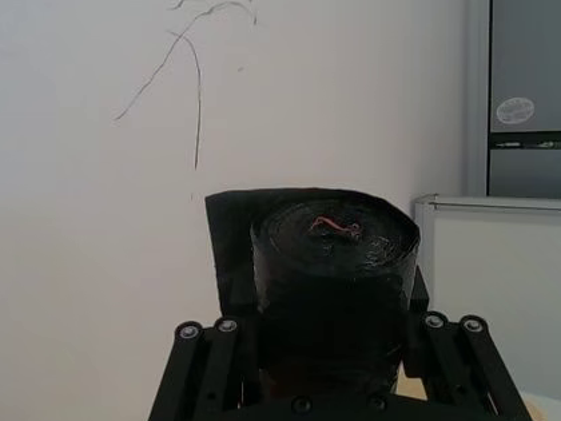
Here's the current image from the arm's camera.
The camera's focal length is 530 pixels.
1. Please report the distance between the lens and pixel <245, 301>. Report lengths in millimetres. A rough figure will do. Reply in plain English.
I'd say 164 millimetres.
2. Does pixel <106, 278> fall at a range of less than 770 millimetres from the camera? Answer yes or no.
Yes
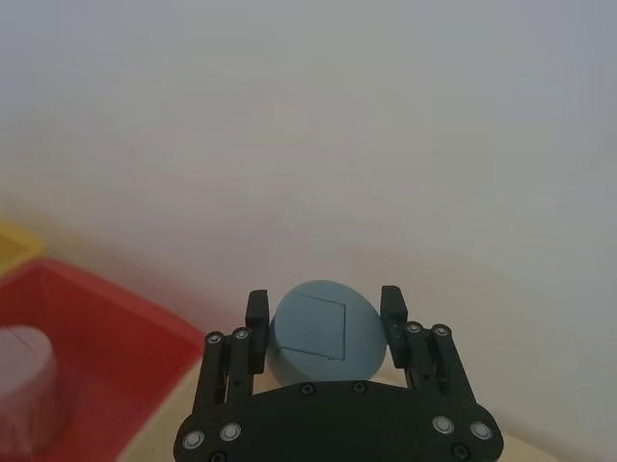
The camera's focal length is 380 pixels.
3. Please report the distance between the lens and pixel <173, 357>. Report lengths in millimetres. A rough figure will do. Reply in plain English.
I'd say 292 millimetres.
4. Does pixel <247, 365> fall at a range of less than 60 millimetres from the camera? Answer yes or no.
No
